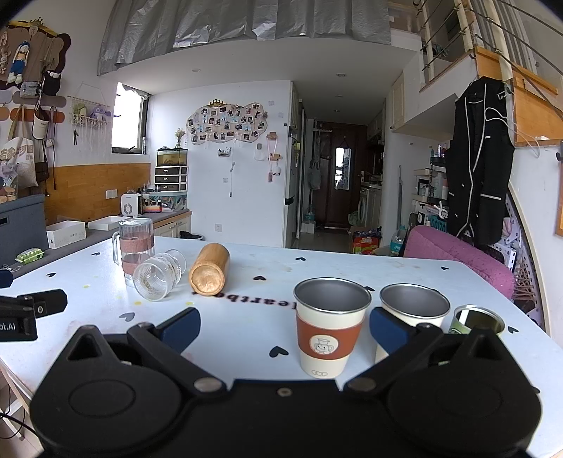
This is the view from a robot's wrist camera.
Q1. What's the distance from my viewpoint to the point at (x=393, y=173)?
A1. Roughly 7.5 ft.

Q2. Compute the depth of the point at (x=360, y=343) in camera coordinates.
A2. Approximately 1.1 ft.

Q3. Which of the point at (x=243, y=43) and the point at (x=326, y=202) is the camera farther from?
A3. The more distant is the point at (x=326, y=202).

Q4. Please give distance of the point at (x=294, y=156) from the point at (x=393, y=173).
A4. Around 3.5 ft.

Q5. Please give distance of the point at (x=243, y=43) from the point at (x=360, y=343).
A5. They're about 6.4 ft apart.

